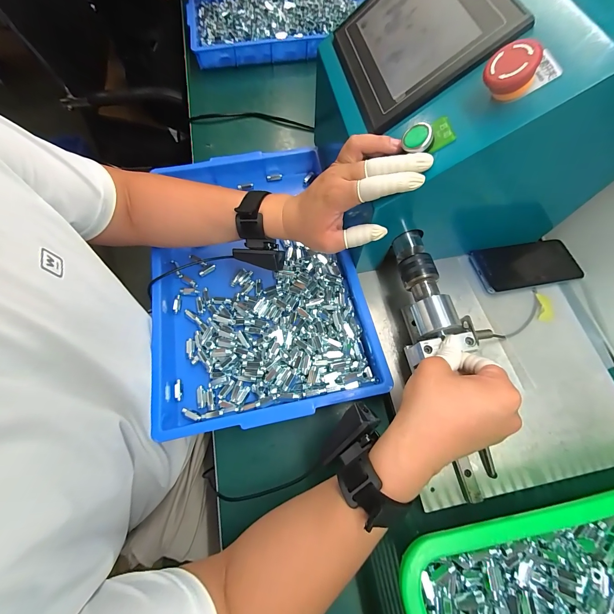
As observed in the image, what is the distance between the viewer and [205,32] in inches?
26.40

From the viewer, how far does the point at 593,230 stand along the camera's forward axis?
398mm

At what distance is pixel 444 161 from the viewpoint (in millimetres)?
269

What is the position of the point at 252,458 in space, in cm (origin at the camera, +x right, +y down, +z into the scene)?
(-6.9, 19.0, 36.0)

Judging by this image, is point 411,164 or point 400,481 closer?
point 400,481

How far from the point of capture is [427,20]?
0.306m

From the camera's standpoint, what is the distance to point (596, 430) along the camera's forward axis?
35.0cm

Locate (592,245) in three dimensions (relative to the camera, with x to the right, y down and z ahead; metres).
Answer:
(0.403, -0.087, 0.406)

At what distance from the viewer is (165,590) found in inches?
8.51

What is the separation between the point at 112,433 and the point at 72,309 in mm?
113

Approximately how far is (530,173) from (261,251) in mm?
373

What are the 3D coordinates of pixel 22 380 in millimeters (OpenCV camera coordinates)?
(-189, 49, 191)

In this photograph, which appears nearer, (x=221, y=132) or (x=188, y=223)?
(x=188, y=223)

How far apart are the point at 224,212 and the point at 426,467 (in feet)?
1.118

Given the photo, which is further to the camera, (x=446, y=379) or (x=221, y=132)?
(x=221, y=132)

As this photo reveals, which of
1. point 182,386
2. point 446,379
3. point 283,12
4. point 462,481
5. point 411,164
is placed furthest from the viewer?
point 283,12

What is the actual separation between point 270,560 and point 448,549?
0.486 ft

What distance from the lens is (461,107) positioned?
0.897ft

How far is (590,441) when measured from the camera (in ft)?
1.134

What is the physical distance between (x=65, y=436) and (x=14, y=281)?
115 mm

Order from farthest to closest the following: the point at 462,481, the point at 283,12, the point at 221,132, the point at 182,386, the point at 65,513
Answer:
the point at 283,12, the point at 221,132, the point at 182,386, the point at 462,481, the point at 65,513

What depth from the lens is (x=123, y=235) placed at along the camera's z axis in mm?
366

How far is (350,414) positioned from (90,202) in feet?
1.159
